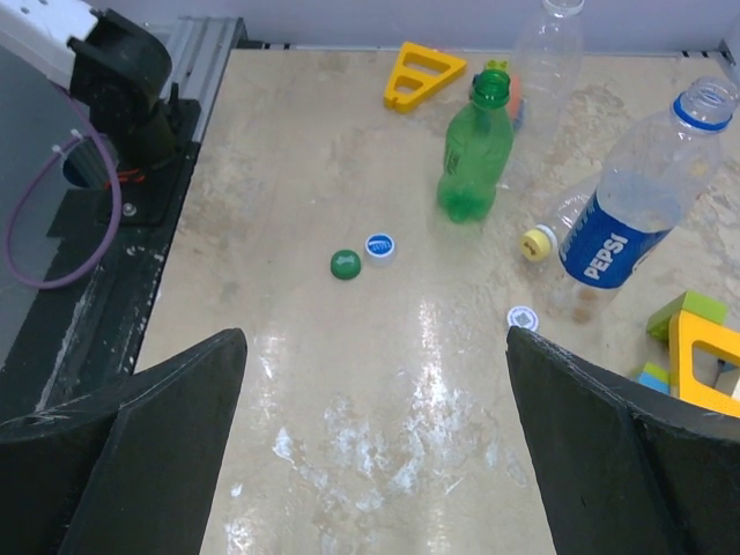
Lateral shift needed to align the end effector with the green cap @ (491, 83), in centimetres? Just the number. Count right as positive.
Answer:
9.2
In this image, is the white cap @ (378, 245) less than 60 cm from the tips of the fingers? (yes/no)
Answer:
yes
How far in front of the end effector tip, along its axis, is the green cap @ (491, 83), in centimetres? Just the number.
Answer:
27.8
